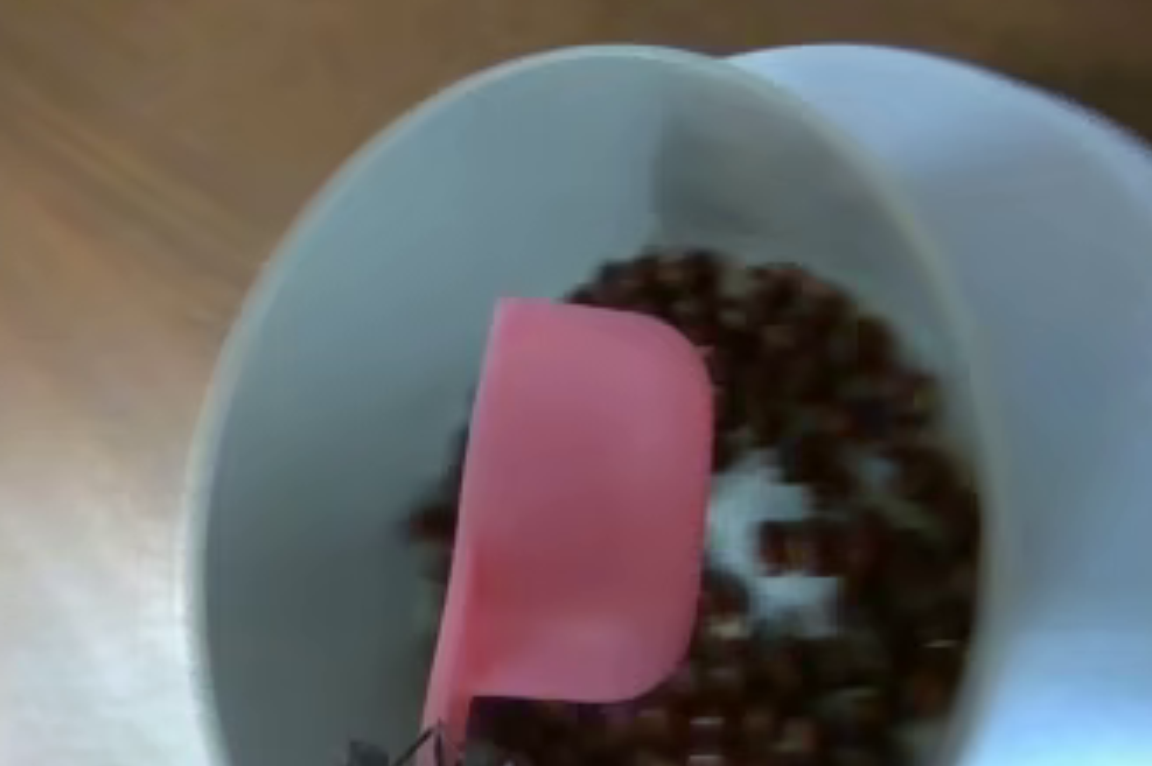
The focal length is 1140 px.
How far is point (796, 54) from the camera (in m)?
0.175
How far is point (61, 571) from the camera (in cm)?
36.2
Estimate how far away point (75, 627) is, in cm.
35.1
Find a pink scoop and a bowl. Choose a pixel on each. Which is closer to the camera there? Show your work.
Pink scoop: pixel (572, 599), depth ≈ 11.2 cm
Bowl: pixel (600, 152), depth ≈ 16.0 cm
Compare the depths: 11.2 < 16.0
Answer: pink scoop
